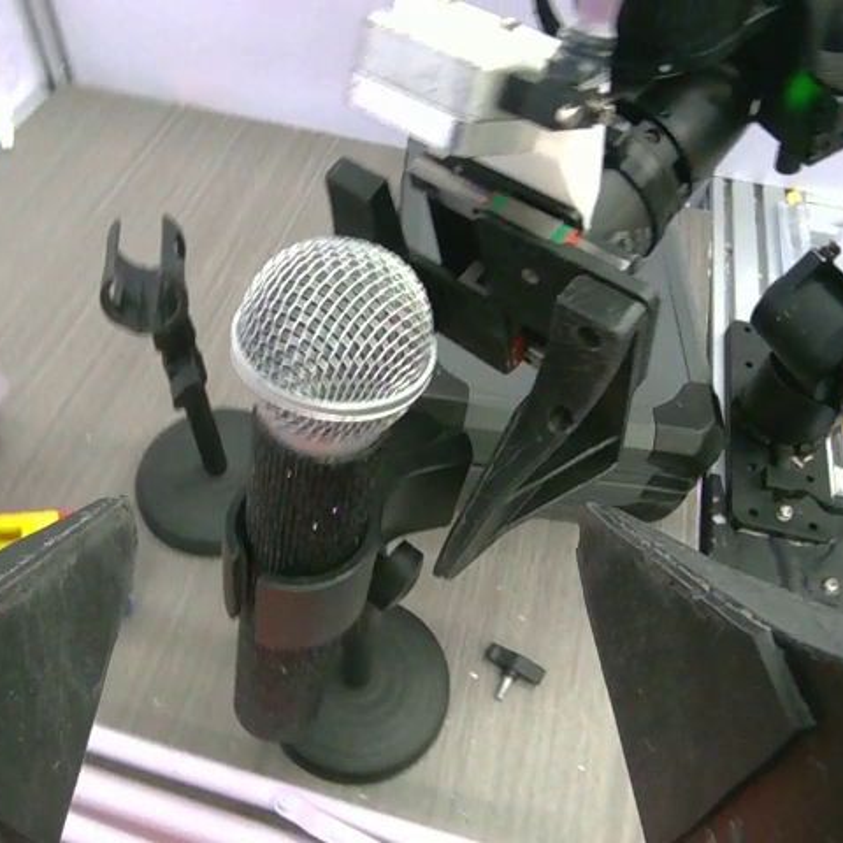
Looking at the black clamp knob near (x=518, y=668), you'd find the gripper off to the left in this shot.
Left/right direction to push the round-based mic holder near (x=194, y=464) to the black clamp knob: right.
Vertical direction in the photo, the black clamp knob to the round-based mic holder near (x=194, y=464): up.
